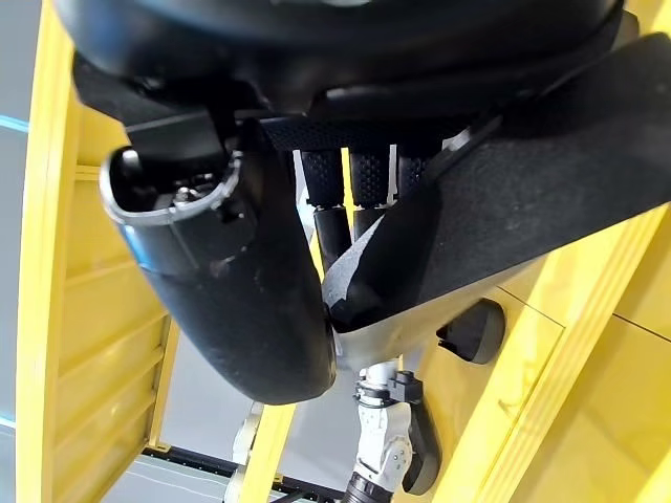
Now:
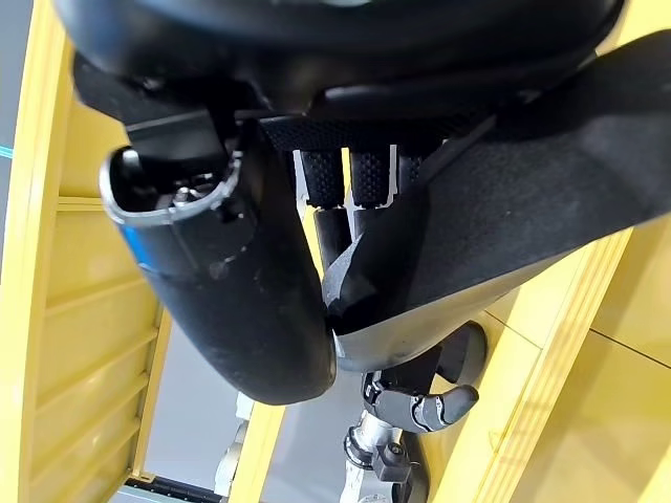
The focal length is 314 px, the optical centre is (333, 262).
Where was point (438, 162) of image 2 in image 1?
on the gripper
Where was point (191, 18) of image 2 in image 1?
on the gripper
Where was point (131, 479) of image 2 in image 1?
[148, 449]
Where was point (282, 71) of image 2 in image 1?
on the gripper
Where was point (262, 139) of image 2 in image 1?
on the gripper
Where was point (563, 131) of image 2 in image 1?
on the gripper
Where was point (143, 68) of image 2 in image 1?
on the gripper
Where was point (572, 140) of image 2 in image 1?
on the gripper
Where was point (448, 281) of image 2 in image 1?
moved
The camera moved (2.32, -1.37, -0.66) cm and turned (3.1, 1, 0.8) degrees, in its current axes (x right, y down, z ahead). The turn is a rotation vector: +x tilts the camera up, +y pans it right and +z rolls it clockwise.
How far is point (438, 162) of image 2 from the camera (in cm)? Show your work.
Same point in image 1: it moves with the camera, so can't triangulate
Depth by eye ≈ 7.9 cm
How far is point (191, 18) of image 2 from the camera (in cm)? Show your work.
Same point in image 1: it moves with the camera, so can't triangulate
Depth by eye ≈ 4.7 cm
